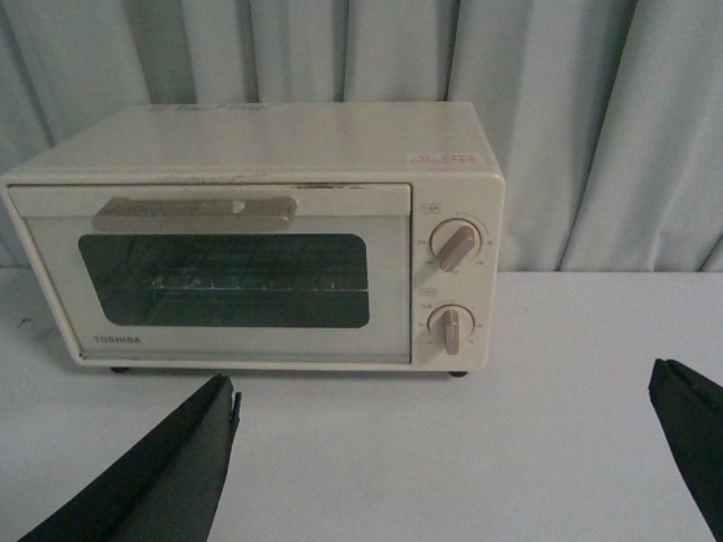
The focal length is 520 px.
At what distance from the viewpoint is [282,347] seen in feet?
1.463

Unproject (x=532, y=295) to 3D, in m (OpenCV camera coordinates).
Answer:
(0.198, 0.028, 0.595)

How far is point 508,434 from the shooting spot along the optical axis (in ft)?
1.390

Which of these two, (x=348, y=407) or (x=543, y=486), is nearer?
(x=543, y=486)

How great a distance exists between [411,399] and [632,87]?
0.361m

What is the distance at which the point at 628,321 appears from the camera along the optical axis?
550 millimetres

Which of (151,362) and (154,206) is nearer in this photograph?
(154,206)

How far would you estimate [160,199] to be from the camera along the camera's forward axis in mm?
371

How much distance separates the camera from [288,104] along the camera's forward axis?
0.525 m

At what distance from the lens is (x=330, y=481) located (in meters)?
0.392

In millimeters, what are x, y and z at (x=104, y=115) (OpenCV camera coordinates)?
(-267, -163, 545)

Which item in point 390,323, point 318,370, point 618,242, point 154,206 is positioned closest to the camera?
point 154,206

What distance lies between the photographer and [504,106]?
0.509 meters

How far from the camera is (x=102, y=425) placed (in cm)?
44.4

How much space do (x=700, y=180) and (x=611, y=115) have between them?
136 millimetres

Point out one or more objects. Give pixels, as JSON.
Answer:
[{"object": "oven", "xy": [250, 237]}]

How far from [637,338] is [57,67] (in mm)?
643

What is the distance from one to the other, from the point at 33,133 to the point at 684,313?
73.6 cm
